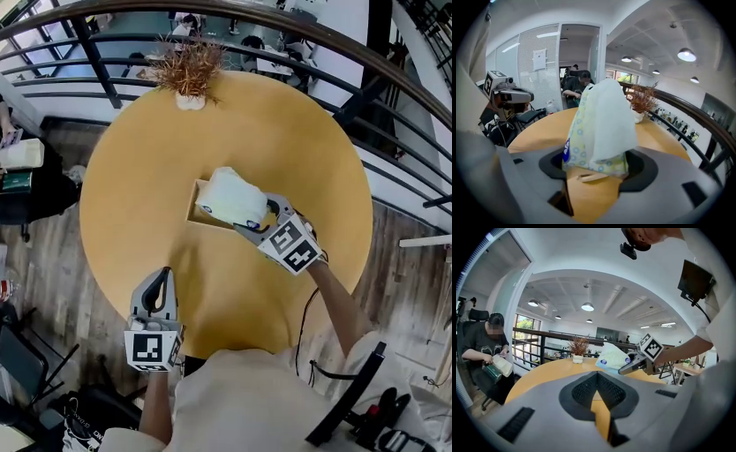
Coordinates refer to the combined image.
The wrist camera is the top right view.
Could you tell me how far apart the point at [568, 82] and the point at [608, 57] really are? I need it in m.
Approximately 3.365 meters.
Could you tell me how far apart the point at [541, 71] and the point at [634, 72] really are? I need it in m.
Approximately 5.239 meters.
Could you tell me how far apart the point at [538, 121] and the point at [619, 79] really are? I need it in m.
Approximately 4.988 meters.
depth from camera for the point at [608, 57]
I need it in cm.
Approximately 301.1 centimeters.
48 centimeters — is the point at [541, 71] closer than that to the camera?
No.
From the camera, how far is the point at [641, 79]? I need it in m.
Approximately 4.586 meters.
